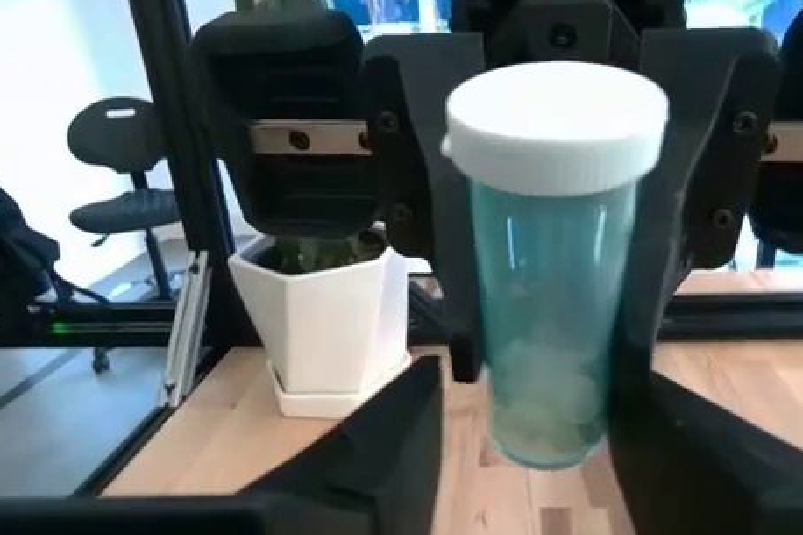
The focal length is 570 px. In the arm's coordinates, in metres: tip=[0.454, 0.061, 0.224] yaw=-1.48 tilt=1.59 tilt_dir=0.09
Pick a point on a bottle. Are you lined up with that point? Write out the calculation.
Bottle: at (551, 279)
Going straight down, the gripper lands at: (531, 375)
Offset right in the image ≈ 0.001 m
Offset up in the image ≈ -0.017 m (as if seen from straight overhead; perspective puts the point's pixel above the landing spot)
Image right, in the arm's axes = (cos(yaw), sin(yaw)) = (cos(-1.48), sin(-1.48)) = (0.091, -0.996)
Image up, in the arm's axes = (-sin(yaw), cos(yaw)) = (0.996, 0.091)
Move = offset right × image right + offset up × image up = 0.001 × (0.091, -0.996) + (-0.017) × (0.996, 0.091) = (-0.017, -0.003) m
Goal = tip + move = (0.454, 0.061) + (-0.017, -0.003) = (0.437, 0.058) m
Length of the move = √((-0.017)² + (-0.003)²) = 0.017 m
Lined up (within 0.02 m)? 0.017 < 0.02, so yes
